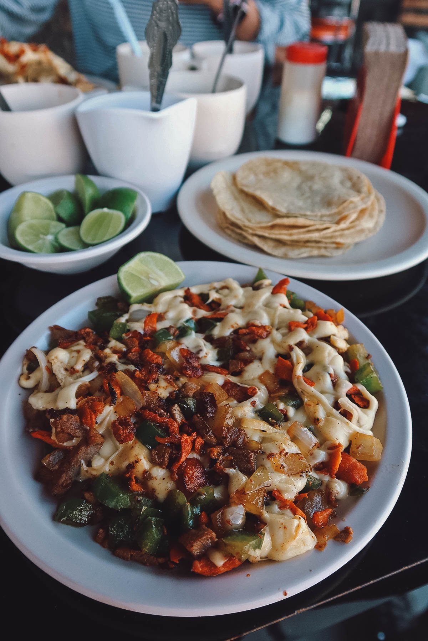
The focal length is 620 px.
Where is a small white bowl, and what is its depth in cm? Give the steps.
Location: (212, 113)
Edge pixels: (200, 71), (223, 157)
Span in the image = √((223 − 200)² + (157 − 71)²) = 89 px
Physical span ≈ 8.6 cm
Depth = focal length × physical span / span in the image = 620 × 8.6 / 89 = 59.9 cm
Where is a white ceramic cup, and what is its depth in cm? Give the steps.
Location: (140, 141)
Edge pixels: (85, 101), (184, 172)
Span in the image = √((184 − 85)² + (172 − 101)²) = 122 px
Physical span ≈ 10.0 cm
Depth = focal length × physical span / span in the image = 620 × 10.0 / 122 = 50.8 cm
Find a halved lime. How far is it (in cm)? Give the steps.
Location: (148, 276)
Edge pixels: (118, 284), (179, 268)
Span in the image = √((179 − 118)² + (284 − 268)²) = 63 px
Physical span ≈ 4.4 cm
Depth = focal length × physical span / span in the image = 620 × 4.4 / 63 = 43.3 cm
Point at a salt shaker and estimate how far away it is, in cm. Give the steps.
Location: (301, 92)
Edge pixels: (294, 144), (309, 42)
Span in the image = √((309 − 294)² + (144 − 42)²) = 103 px
Physical span ≈ 11.1 cm
Depth = focal length × physical span / span in the image = 620 × 11.1 / 103 = 66.8 cm
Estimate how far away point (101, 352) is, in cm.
38.7
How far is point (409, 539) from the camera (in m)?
0.339
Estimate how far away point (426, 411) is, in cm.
39.9
